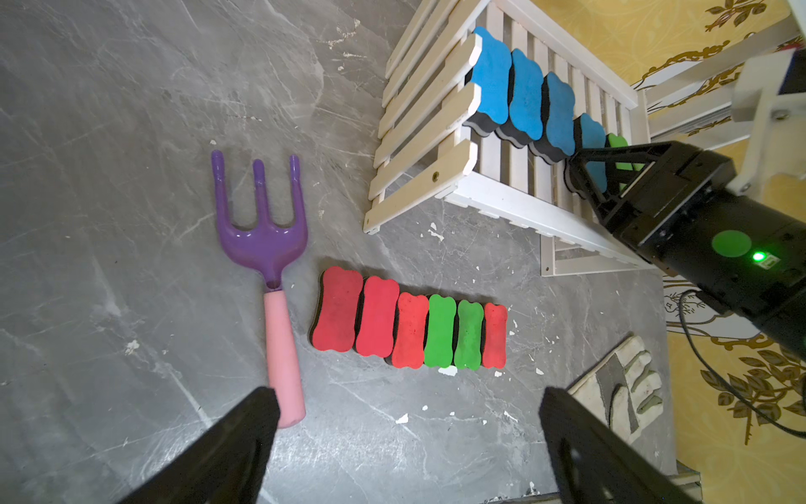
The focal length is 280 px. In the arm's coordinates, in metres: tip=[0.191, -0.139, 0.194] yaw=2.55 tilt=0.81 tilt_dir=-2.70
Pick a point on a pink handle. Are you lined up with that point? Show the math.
Pink handle: pixel (284, 361)
Going straight down, the gripper lands at: (306, 341)
Gap right in the picture ≈ -0.020 m
Gap up in the picture ≈ -0.012 m
Picture right, in the arm's axes = (cos(yaw), sin(yaw)) = (cos(2.55), sin(2.55)) = (-0.830, 0.558)
Picture up, in the arm's axes = (-sin(yaw), cos(yaw)) = (-0.558, -0.830)
Move = gap right × picture right + gap up × picture up = -0.020 × (-0.830, 0.558) + (-0.012) × (-0.558, -0.830) = (0.023, -0.001) m
Target = tip + move = (0.191, -0.139) + (0.023, -0.001) = (0.214, -0.140) m
Distance to move = √(0.023² + (-0.001)²) = 0.023 m
Lined up (within 0.02 m)? 0.023 ≥ 0.02, so no
